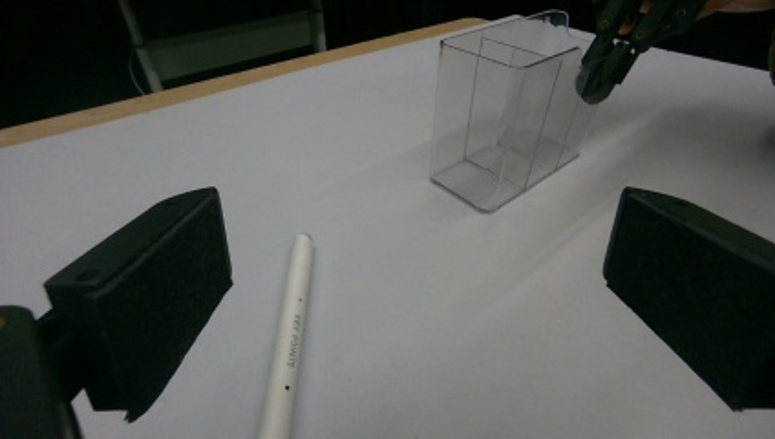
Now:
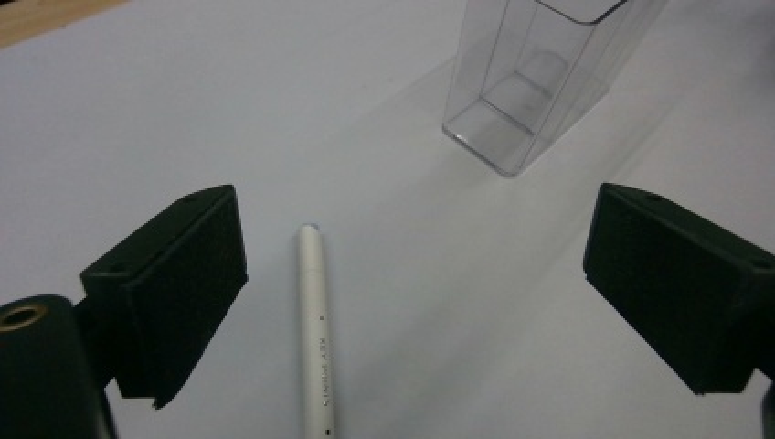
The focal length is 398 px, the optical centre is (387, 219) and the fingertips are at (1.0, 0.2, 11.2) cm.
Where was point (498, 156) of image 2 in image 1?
[477, 198]
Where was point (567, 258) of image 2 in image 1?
[538, 275]
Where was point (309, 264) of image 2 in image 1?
[298, 261]
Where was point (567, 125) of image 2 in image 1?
[539, 177]
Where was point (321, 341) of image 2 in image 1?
[296, 316]
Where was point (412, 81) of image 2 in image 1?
[410, 152]
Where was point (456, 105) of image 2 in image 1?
[441, 163]
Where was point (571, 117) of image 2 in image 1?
[543, 172]
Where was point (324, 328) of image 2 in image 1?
[301, 308]
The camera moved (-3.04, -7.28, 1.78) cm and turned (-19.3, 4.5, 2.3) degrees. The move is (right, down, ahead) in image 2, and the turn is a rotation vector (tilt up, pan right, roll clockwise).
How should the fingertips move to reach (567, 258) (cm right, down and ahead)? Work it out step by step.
In image 1: (538, 275)
Lens distortion: small
Corrected for the turn = (538, 275) rotated by (19.3, -4.5, -2.3) degrees = (504, 134)
Disparity in y = 134 − 258 = -124 px
Pixels from centre = 134 − 219 = -85 px
Depth = (focal length × move down − pixels from centre × move ahead) / disparity = (398 × (-7.28) − (-85) × 1.78) / (-124) = (-2897.44 − (-151.3)) / (-124) = -2746.14 / (-124) = 22.1 cm
Right of the camera = (x − centre x) × depth / focal length = (567 − 387) × 22.1 / 398 = 10.0 cm
Down from the camera = (y − centre y) × depth / focal length = (258 − 219) × 22.1 / 398 = 2.2 cm
Offset = (right, down, depth) − fingertips = (10.0, 2.2, 22.1) − (1.0, 0.2, 11.2) = (9.0, 2.0, 10.9) cm
Between the fingers? no
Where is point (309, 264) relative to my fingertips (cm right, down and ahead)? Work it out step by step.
In image 1: (298, 261)
Lens distortion: small
Corrected for the turn = (298, 261) rotated by (19.3, -4.5, -2.3) degrees = (261, 129)
Disparity in y = 129 − 264 = -135 px
Pixels from centre = 129 − 219 = -90 px
Depth = (focal length × move down − pixels from centre × move ahead) / disparity = (398 × (-7.28) − (-90) × 1.78) / (-135) = (-2897.44 − (-160.2)) / (-135) = -2737.24 / (-135) = 20.3 cm
Right of the camera = (x − centre x) × depth / focal length = (309 − 387) × 20.3 / 398 = -4.0 cm
Down from the camera = (y − centre y) × depth / focal length = (264 − 219) × 20.3 / 398 = 2.3 cm
Offset = (right, down, depth) − fingertips = (-4.0, 2.3, 20.3) − (1.0, 0.2, 11.2) = (-5.0, 2.1, 9.1) cm
Between the fingers? no
